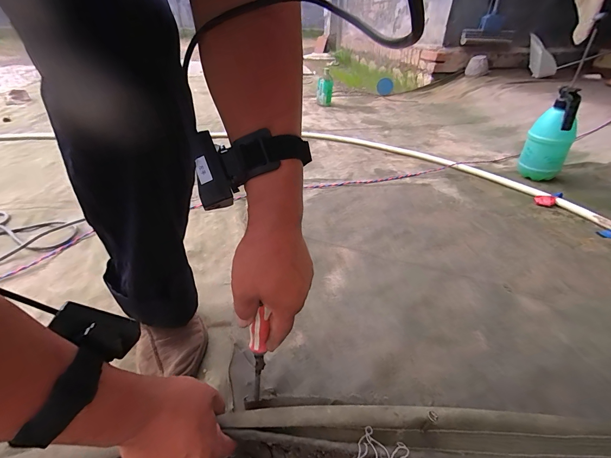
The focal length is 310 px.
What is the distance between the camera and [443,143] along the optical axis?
1.42m

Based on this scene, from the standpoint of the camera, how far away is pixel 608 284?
59.4cm

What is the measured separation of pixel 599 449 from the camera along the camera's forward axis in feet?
1.10

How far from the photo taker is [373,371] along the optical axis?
0.46 metres

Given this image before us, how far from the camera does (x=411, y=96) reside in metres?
2.21

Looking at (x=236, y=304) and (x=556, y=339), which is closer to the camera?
(x=236, y=304)

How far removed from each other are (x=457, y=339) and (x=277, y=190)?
0.42 meters

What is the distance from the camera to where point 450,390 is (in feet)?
1.43

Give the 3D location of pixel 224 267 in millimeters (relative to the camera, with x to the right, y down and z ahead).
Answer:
(-178, 85, 680)

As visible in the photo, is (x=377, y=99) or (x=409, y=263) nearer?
(x=409, y=263)

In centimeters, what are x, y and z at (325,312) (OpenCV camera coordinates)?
(3.8, 15.4, 56.9)

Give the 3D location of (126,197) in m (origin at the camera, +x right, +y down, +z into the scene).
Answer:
(-0.197, -0.034, 0.339)

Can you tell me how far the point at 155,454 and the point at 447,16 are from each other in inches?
115.06

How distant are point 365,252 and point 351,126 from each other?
1079mm

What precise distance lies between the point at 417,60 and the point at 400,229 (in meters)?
2.25

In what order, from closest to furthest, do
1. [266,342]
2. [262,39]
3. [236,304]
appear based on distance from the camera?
[262,39] < [236,304] < [266,342]

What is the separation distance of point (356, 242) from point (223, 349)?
0.39m

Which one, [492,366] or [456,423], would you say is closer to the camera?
[456,423]

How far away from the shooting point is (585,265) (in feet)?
2.11

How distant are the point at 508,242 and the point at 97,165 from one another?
818 mm

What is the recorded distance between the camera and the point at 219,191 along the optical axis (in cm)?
29.0

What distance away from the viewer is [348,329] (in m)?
0.54

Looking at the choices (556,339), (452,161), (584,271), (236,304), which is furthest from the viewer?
(452,161)
